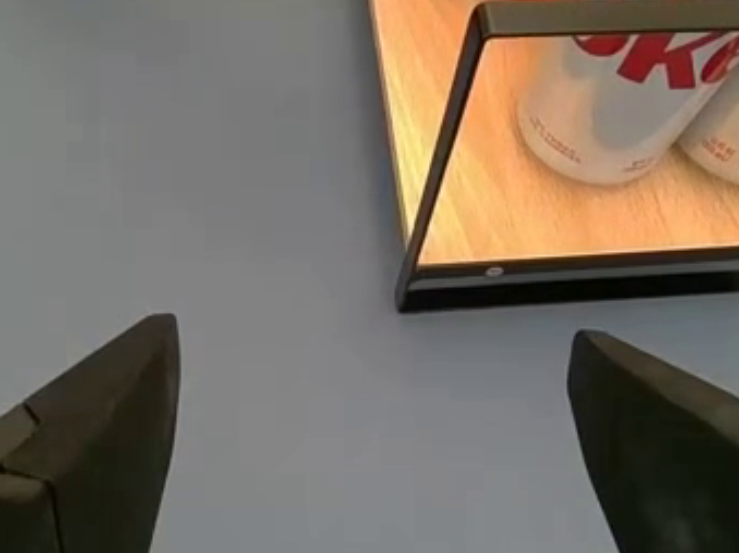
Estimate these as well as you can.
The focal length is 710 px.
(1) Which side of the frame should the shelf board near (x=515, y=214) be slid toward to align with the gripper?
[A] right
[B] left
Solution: B
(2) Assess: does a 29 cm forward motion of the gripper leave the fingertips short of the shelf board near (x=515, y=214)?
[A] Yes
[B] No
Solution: B
